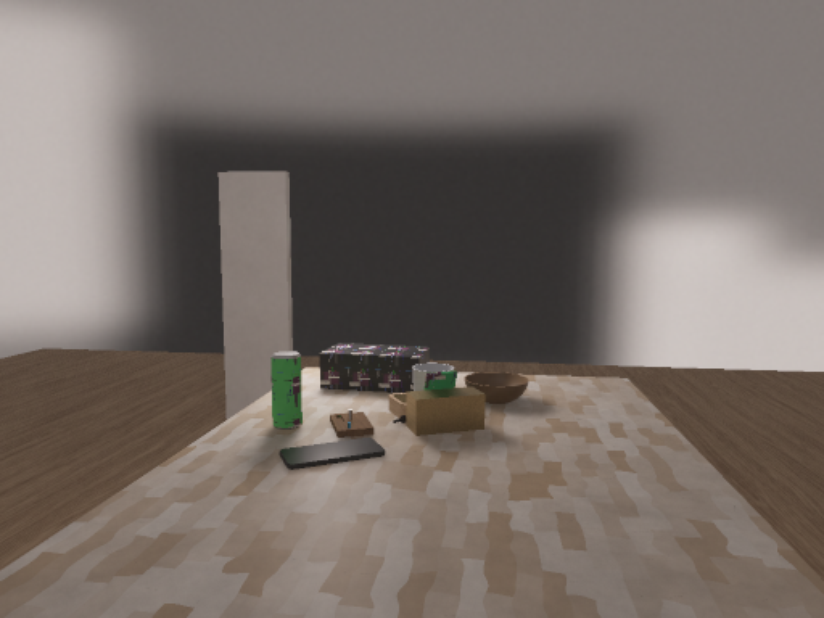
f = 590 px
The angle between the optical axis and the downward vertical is 84 degrees.
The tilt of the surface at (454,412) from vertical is 0 degrees.
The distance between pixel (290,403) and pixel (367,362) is 301 mm.
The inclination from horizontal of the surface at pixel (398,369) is 90 degrees.
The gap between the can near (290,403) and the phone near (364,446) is 111 mm.
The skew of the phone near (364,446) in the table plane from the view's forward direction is 67 degrees.
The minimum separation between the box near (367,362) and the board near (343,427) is 198 mm.
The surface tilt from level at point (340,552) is 0 degrees.
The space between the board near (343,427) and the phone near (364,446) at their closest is 33 mm.
